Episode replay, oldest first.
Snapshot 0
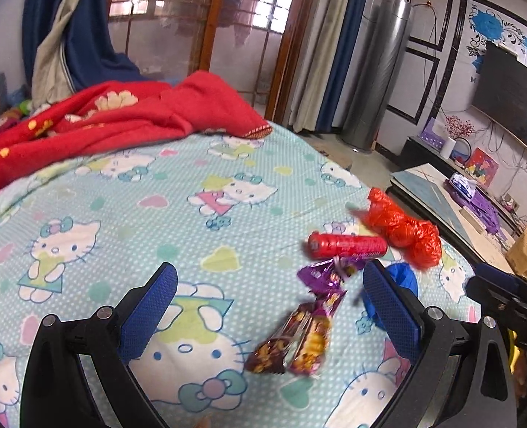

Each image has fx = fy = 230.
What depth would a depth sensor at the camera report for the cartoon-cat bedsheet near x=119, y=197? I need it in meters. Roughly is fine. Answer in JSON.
{"estimate_m": 0.25}
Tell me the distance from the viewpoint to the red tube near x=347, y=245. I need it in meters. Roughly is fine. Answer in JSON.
{"estimate_m": 0.23}
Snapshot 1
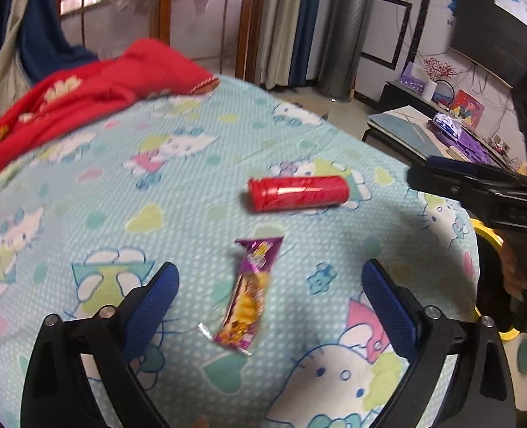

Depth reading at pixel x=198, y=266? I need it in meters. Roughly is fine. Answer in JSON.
{"estimate_m": 0.16}
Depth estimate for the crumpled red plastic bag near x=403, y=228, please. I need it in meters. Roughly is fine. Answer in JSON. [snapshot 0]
{"estimate_m": 0.27}
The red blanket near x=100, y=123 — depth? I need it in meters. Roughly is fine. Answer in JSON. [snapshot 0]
{"estimate_m": 0.30}
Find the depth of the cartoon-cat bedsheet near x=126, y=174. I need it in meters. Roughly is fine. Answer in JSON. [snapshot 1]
{"estimate_m": 0.22}
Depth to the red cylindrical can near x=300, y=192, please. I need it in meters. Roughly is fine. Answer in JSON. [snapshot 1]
{"estimate_m": 0.20}
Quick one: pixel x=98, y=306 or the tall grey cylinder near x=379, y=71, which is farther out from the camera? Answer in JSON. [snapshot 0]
{"estimate": "tall grey cylinder near x=379, y=71"}
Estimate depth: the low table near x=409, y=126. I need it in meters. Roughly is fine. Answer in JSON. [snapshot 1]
{"estimate_m": 0.83}
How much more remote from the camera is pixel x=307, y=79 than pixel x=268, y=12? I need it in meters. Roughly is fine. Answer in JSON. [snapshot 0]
{"estimate_m": 0.41}
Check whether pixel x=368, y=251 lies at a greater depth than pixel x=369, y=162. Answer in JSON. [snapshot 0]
{"estimate": false}
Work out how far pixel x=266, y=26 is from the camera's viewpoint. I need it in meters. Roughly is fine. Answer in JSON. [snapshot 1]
{"estimate_m": 1.45}
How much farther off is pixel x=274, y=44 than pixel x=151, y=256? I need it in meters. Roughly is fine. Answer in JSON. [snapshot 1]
{"estimate_m": 1.39}
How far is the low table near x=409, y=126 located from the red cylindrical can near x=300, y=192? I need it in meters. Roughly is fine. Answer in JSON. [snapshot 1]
{"estimate_m": 0.96}
